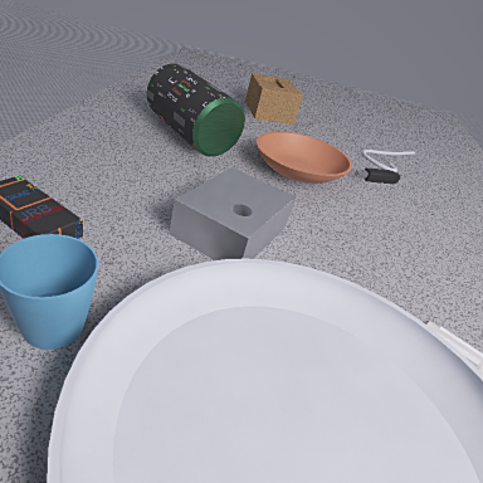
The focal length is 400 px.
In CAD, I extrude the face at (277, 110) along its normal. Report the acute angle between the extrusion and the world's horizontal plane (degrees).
approx. 0 degrees
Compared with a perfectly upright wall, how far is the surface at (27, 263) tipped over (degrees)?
approx. 8 degrees
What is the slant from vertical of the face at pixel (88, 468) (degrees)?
approx. 58 degrees
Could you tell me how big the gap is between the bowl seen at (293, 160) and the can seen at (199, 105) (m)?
approx. 0.018 m
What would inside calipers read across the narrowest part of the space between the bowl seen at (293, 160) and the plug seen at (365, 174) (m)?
approx. 0.023 m
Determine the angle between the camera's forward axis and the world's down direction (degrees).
approx. 55 degrees
